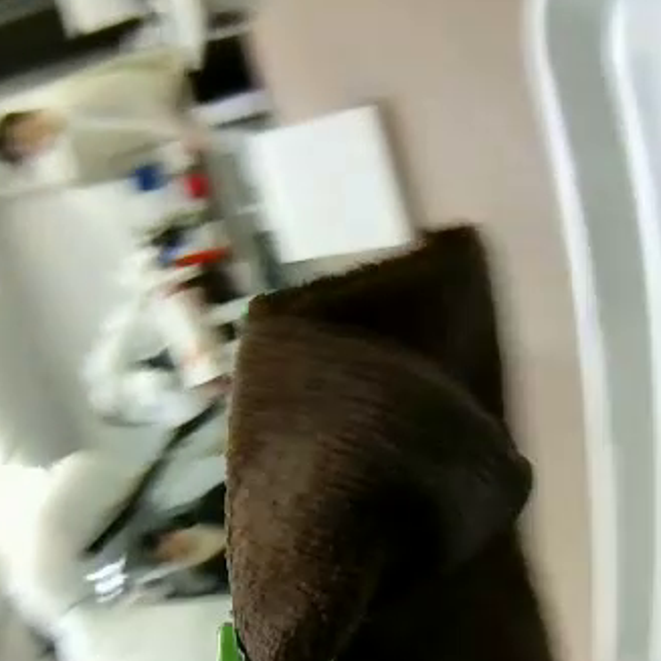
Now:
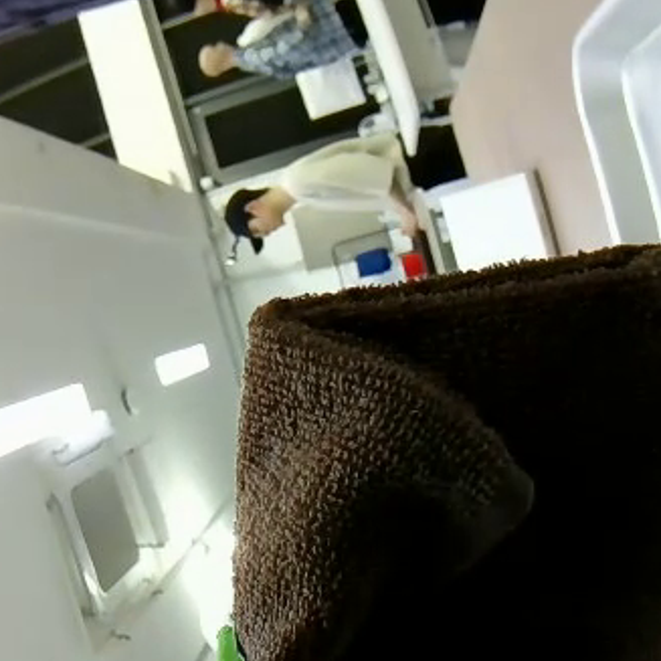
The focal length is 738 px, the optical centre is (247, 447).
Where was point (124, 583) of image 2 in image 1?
out of view
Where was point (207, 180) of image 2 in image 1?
out of view
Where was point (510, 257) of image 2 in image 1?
[348, 210]
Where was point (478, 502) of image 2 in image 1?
on the gripper
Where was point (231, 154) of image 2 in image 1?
out of view
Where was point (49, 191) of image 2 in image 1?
out of view
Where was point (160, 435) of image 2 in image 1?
out of view
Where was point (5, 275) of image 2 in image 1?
out of view
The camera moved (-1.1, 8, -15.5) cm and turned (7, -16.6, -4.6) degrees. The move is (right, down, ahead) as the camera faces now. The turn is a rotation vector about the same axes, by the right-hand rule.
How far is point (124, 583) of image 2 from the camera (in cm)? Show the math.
Same point in image 1: out of view, so can't triangulate
Estimated depth ≈ 346.9 cm
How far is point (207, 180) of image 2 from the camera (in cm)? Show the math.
Same point in image 1: out of view, so can't triangulate
Estimated depth ≈ 658.1 cm
